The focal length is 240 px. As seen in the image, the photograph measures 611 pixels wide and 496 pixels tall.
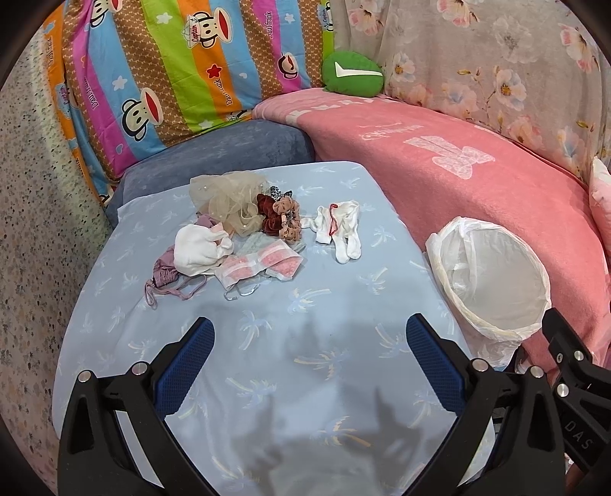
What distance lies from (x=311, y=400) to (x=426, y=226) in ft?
1.515

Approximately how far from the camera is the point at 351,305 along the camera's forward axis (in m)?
0.284

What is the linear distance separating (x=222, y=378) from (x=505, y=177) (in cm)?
72.4

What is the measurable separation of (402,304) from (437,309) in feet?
0.159

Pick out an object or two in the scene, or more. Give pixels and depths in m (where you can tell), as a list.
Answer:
- white crumpled cloth (201, 250): 0.310 m
- green cushion (351, 73): 1.000 m
- white bag (493, 282): 0.394 m
- striped cartoon sheet (172, 76): 0.620 m
- beige mesh puff (229, 202)
- pink-and-white packet (260, 265): 0.312 m

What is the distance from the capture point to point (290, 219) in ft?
1.232

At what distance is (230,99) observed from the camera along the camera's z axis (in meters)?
0.873

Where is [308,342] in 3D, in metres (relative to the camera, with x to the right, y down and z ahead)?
(-0.002, 0.106, 0.253)

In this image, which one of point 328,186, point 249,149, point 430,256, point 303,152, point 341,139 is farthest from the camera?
point 303,152

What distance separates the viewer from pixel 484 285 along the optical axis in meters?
0.416

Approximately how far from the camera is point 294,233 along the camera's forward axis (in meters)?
0.351

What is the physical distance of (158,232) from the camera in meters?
0.422

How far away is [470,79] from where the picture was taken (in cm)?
63.0

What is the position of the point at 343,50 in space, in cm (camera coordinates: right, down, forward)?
(19.3, -116.0, 98.9)

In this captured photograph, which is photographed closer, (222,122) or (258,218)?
(258,218)

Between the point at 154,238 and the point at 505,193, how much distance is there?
774mm

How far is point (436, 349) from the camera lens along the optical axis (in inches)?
3.05

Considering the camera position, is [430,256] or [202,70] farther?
[202,70]
